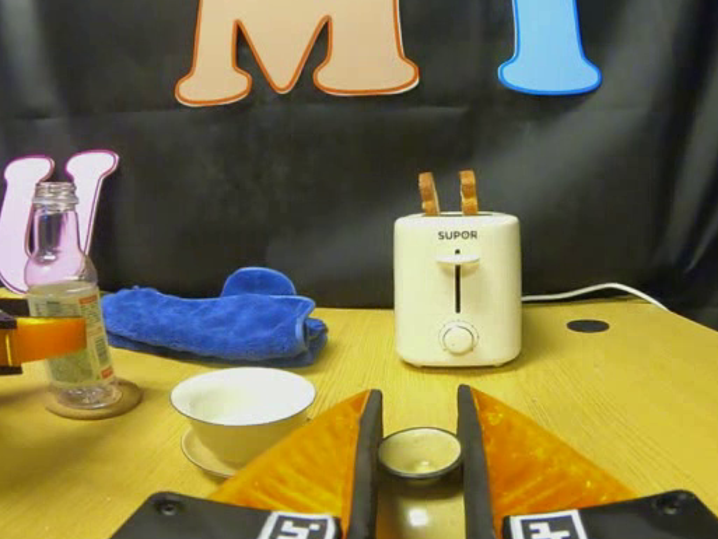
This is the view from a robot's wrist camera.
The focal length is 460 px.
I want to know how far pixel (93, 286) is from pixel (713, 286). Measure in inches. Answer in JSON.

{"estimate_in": 36.7}

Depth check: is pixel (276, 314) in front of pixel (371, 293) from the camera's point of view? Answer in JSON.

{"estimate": true}

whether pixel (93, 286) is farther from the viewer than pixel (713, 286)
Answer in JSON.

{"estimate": false}

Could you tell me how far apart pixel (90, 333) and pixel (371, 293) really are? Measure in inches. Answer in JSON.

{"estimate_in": 19.0}

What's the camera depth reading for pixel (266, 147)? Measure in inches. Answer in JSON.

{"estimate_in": 27.0}

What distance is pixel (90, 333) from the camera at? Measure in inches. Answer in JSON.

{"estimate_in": 12.9}

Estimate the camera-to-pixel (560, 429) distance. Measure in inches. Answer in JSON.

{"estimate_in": 12.0}

